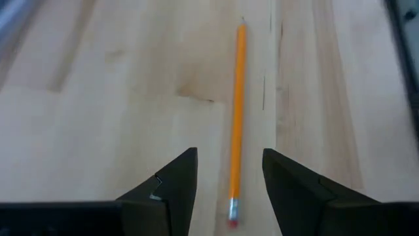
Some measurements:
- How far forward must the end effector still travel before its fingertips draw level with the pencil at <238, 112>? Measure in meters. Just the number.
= 0.085
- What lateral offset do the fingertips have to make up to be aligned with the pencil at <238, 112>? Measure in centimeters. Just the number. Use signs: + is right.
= 1.4
